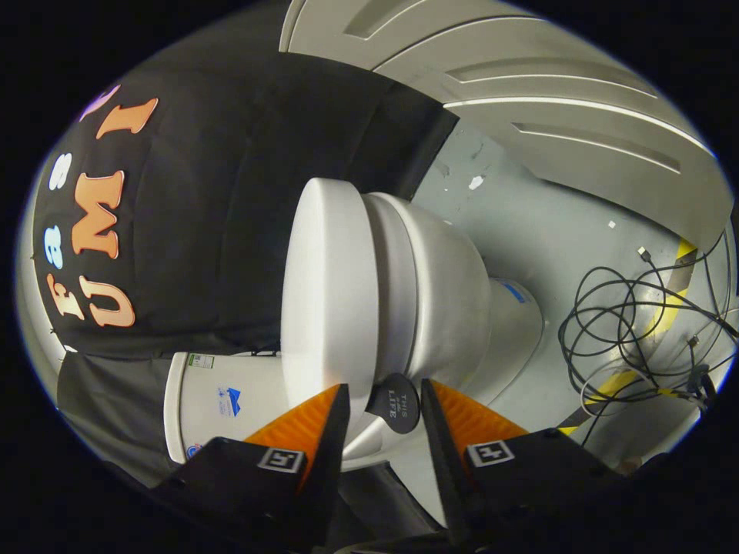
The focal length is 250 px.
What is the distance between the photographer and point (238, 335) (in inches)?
45.82

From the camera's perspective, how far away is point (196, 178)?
63.4 cm

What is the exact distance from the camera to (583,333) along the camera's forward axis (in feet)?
0.890

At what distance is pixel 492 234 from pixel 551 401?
1.347 feet

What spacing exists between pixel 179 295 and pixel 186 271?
0.162 metres

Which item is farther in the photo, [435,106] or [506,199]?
[435,106]

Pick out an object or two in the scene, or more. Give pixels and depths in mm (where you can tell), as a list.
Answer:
- pale door (575, 115)
- grey floor (559, 230): 354 mm
- toilet (421, 300)

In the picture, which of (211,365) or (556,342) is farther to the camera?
(211,365)

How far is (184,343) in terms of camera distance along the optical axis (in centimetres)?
105.4

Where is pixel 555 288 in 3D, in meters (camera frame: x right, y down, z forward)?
(0.321, 0.018, 0.351)

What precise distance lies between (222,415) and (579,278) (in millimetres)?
687

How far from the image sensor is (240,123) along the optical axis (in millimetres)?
570

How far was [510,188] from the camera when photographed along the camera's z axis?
0.471 meters

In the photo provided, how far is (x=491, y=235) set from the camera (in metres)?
0.509

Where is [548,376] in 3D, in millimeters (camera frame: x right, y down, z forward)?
(292, 185, 305)

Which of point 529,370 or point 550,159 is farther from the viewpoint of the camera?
point 529,370

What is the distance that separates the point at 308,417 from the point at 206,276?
3.363ft

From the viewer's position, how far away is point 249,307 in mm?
1080
